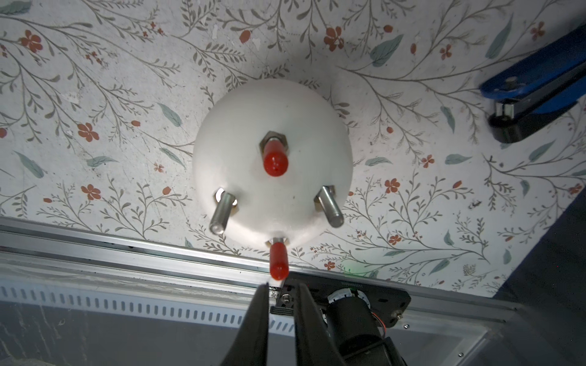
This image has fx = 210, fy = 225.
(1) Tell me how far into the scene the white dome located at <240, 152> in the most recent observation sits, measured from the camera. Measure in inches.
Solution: Approximately 4.2 inches.
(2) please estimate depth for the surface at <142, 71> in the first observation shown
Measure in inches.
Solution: It's about 7.3 inches away.
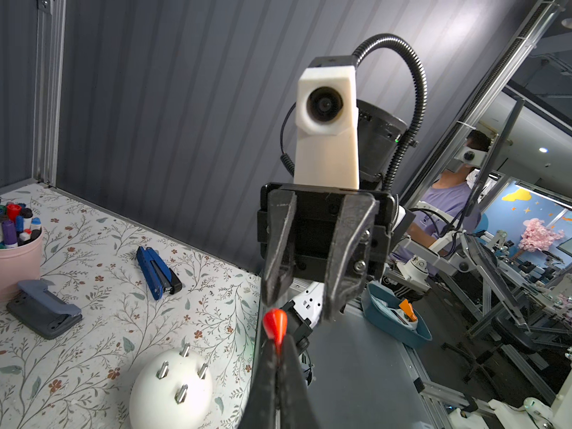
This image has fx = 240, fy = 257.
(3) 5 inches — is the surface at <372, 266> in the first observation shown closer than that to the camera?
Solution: No.
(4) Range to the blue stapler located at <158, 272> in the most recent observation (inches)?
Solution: Approximately 22.7 inches.
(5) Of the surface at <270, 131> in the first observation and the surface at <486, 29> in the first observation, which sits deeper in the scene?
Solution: That would be the surface at <486, 29> in the first observation.
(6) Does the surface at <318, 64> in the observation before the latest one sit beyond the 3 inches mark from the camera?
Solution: Yes.
